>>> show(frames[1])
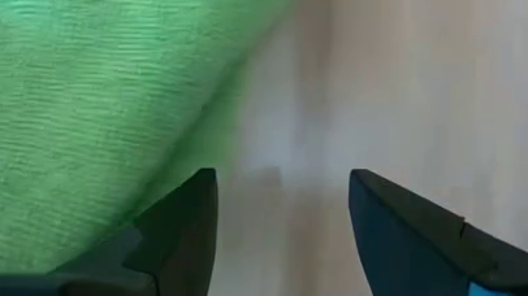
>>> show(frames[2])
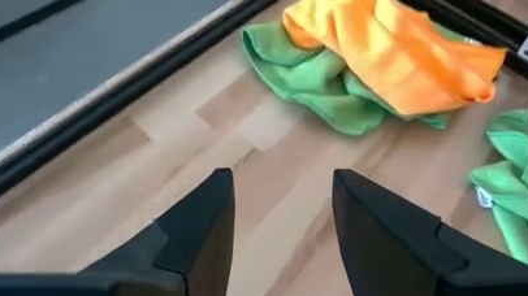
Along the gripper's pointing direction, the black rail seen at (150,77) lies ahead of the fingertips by 0.346 m.
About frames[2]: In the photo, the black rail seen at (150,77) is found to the left of the gripper.
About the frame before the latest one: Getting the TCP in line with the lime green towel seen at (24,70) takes 0.065 m left and 0.030 m up.
